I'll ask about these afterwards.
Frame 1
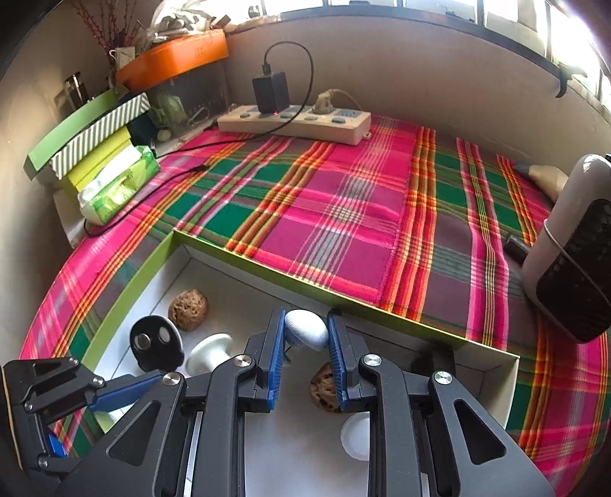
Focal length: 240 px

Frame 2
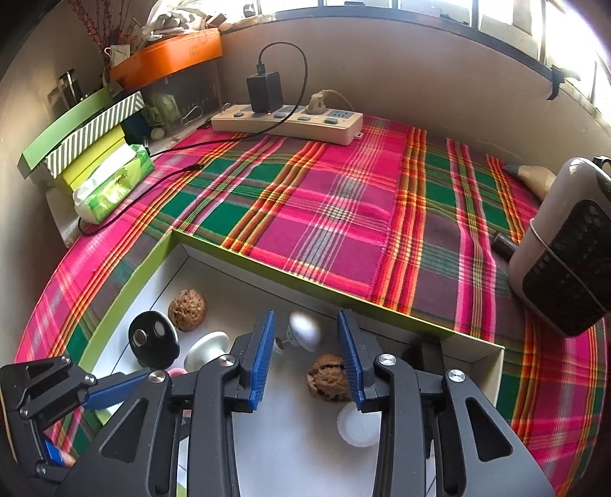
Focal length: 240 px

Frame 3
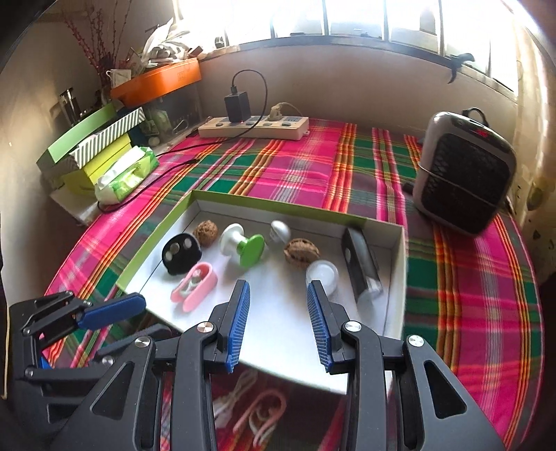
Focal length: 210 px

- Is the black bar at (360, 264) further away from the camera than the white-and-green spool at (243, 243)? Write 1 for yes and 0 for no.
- 0
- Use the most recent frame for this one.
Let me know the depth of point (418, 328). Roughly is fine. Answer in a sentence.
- The range from the camera to point (418, 328) is 14 centimeters.
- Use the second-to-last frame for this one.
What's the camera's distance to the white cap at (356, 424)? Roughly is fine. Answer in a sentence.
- The white cap at (356, 424) sits 9 centimeters from the camera.
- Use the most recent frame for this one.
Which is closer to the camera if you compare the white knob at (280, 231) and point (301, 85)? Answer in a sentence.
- Comparing the white knob at (280, 231) and point (301, 85), the smaller distance from the camera belongs to the white knob at (280, 231).
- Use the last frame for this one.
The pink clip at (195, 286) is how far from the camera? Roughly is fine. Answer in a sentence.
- The distance from the camera to the pink clip at (195, 286) is 18 centimeters.
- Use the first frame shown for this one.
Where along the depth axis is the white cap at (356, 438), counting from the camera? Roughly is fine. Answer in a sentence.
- The z-distance from the camera to the white cap at (356, 438) is 8 centimeters.
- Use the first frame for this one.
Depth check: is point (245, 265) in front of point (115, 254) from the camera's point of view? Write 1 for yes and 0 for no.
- 1
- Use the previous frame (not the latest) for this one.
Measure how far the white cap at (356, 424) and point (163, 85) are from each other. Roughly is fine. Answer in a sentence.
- The distance of the white cap at (356, 424) from point (163, 85) is about 55 centimeters.
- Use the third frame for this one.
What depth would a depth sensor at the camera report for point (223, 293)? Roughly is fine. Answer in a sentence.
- Looking through the camera, point (223, 293) is about 19 centimeters away.
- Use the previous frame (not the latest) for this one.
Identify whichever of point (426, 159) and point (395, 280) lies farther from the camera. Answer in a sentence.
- Between point (426, 159) and point (395, 280), the greater distance from the camera belongs to point (426, 159).
